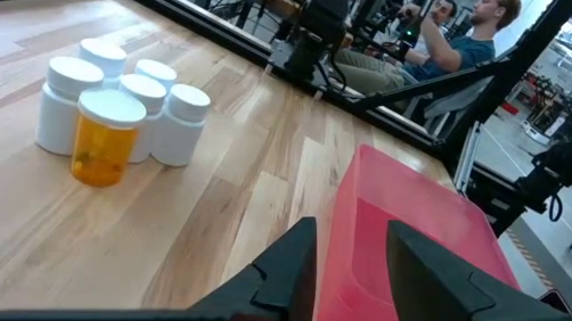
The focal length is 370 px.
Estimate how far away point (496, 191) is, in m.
0.874
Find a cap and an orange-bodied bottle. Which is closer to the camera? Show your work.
Cap: at (189, 101), depth: about 33.0 cm
Orange-bodied bottle: at (111, 110), depth: about 26.8 cm
Compare the depths: 26.8 < 33.0
Answer: orange-bodied bottle
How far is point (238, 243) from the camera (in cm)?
32.5
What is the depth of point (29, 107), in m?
0.329
